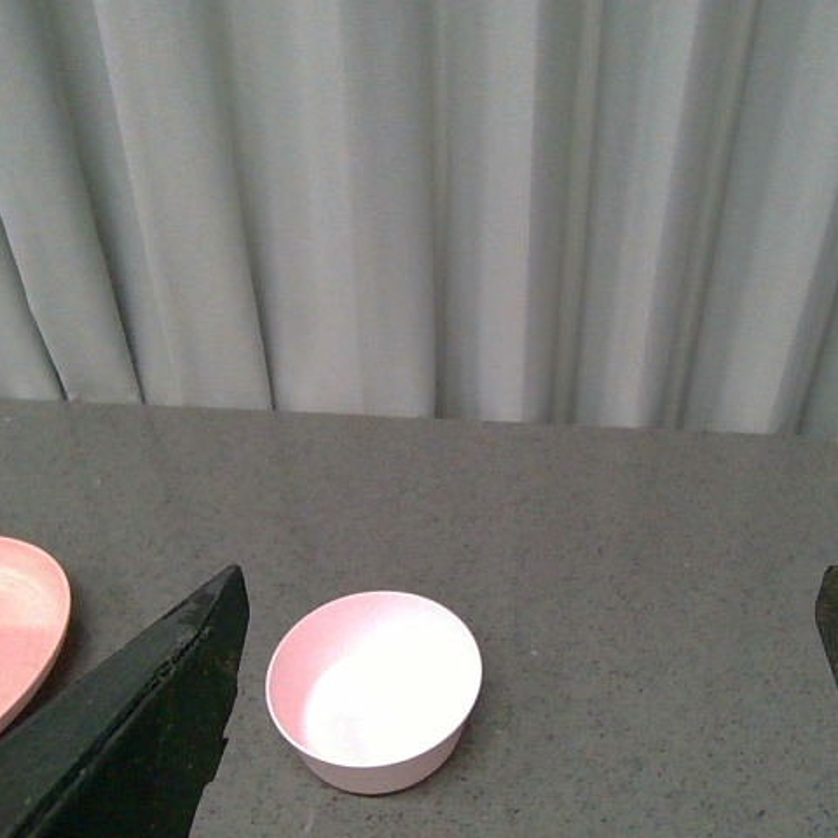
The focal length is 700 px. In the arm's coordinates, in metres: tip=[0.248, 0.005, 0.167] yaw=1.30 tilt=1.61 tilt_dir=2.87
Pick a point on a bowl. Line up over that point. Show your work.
Bowl: pixel (374, 680)
Going straight down, the gripper lands: below the image
Gap right in the image: about -0.070 m
Gap up in the image: about 0.240 m
Image right, in the arm's axes = (cos(yaw), sin(yaw)) = (cos(1.30), sin(1.30)) = (0.267, 0.964)
Image up, in the arm's axes = (-sin(yaw), cos(yaw)) = (-0.964, 0.267)
Move = gap right * image right + gap up * image up = -0.070 * (0.267, 0.964) + 0.240 * (-0.964, 0.267) = (-0.250, -0.003) m
Goal = tip + move = (0.248, 0.005) + (-0.250, -0.003) = (-0.002, 0.002) m
Distance to move = sqrt((-0.250)^2 + (-0.003)^2) = 0.250 m
Already lined up (within 0.02 m)? 0.250 >= 0.02, so no
